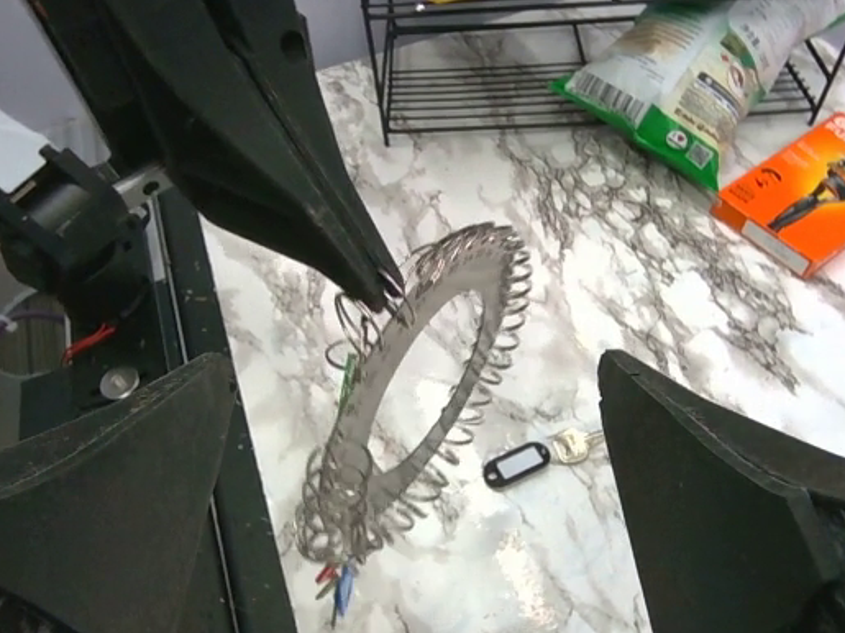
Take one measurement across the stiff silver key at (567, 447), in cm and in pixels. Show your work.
Actual size ≈ 2.8 cm
Edges: (552, 447), (593, 447)
Apparent size = 593 - 552 = 41 px
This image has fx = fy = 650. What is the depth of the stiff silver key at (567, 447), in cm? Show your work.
Distance from the camera = focal length × actual size / apparent size = 650 × 2.8 / 41 = 44.4 cm
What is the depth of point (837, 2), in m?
0.566
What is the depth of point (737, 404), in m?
0.461
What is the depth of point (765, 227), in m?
0.530
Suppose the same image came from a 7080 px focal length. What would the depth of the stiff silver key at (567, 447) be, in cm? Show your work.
Distance from the camera = focal length × actual size / apparent size = 7080 × 2.8 / 41 = 483.5 cm
